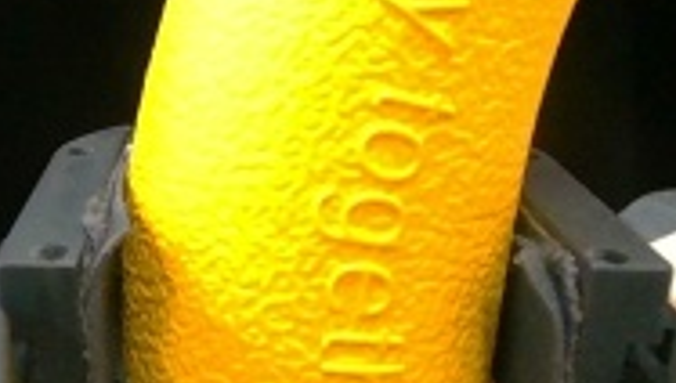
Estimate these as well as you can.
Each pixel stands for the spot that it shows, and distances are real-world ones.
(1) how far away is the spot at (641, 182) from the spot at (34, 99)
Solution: Roughly 998 millimeters.
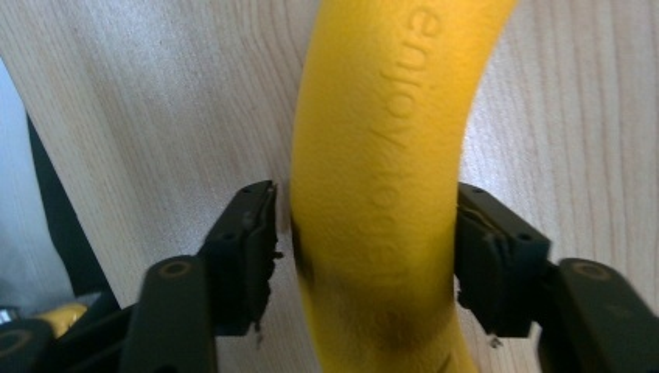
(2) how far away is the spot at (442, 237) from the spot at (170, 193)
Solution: Roughly 89 millimeters.
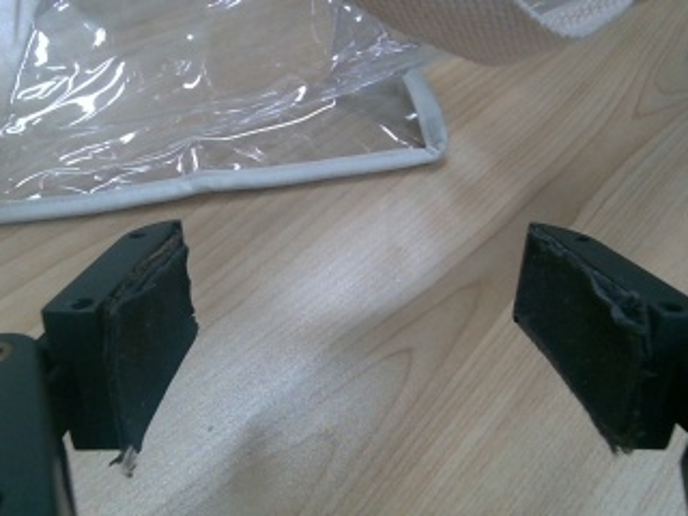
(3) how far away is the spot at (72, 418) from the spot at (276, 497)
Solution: Roughly 82 millimeters.
